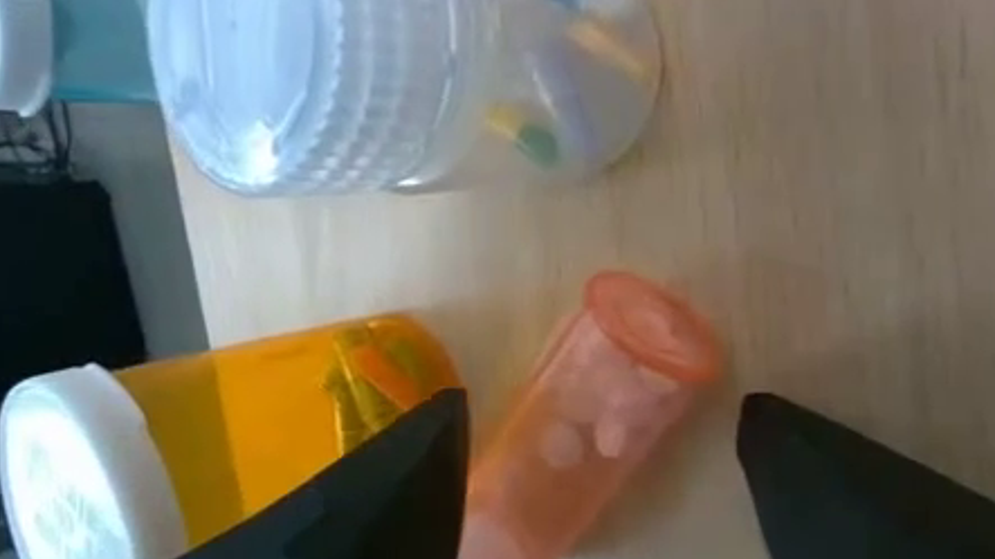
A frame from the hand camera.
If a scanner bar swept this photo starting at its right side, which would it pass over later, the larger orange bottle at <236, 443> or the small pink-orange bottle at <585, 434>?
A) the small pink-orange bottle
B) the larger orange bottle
B

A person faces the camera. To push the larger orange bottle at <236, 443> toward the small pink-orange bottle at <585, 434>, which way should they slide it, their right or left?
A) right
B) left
B

